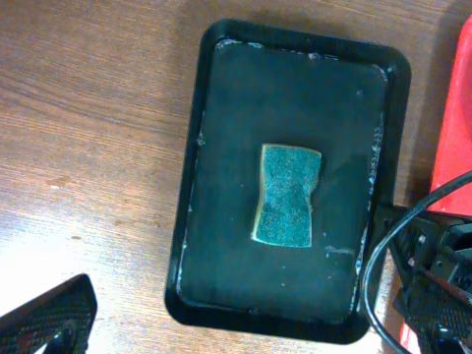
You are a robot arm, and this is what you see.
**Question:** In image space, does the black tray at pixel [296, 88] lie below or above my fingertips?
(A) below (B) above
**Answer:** B

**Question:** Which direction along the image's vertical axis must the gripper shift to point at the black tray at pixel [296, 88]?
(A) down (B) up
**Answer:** B

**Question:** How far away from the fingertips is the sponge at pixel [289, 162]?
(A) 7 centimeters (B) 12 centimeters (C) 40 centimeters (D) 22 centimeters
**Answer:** D

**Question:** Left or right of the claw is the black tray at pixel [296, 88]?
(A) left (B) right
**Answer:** B

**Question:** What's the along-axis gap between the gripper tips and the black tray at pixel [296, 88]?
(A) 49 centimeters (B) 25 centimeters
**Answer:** B

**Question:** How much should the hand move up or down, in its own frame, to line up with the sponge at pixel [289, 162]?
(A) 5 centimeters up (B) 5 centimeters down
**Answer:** B

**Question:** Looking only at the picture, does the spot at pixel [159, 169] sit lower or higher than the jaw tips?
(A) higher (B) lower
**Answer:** A

